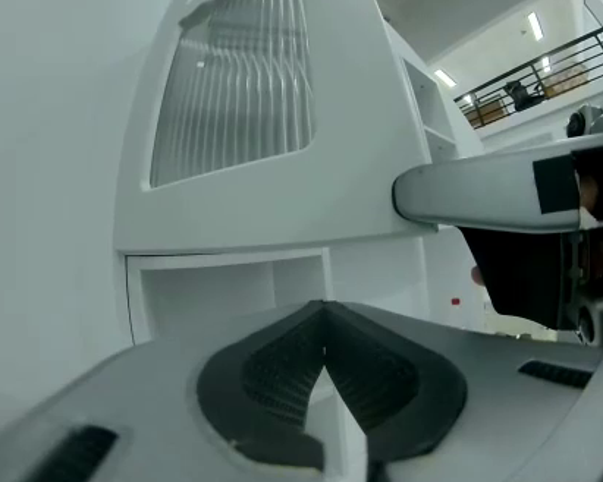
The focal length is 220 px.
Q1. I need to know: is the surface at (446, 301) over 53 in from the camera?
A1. No

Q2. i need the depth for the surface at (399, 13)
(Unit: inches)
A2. Close to 105.9 in.

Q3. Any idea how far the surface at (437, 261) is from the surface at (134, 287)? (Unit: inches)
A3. I'd say 38.9 in.

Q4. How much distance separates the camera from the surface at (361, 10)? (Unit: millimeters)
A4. 108 mm from the camera.

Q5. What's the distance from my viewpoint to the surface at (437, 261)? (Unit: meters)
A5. I'd estimate 0.854 m.

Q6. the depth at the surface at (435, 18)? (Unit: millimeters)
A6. That's 2472 mm.

